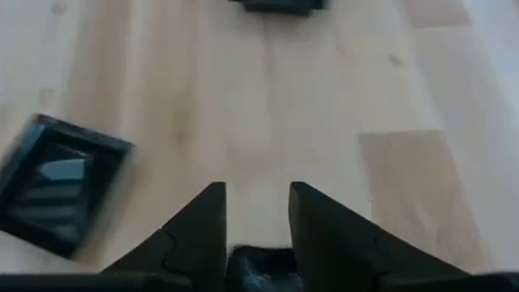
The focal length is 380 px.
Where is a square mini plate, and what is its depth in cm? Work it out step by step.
Location: (45, 195)
Edges: (22, 237), (79, 127)
Size in the image = sqrt((79 - 22)**2 + (237 - 127)**2) = 124 px
Actual size ~ 6.0 cm
Distance from the camera = focal length * actual size / size in the image = 380 * 6.0 / 124 = 18.4 cm
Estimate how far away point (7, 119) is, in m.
0.225
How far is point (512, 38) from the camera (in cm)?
22.9
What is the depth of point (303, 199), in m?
0.093
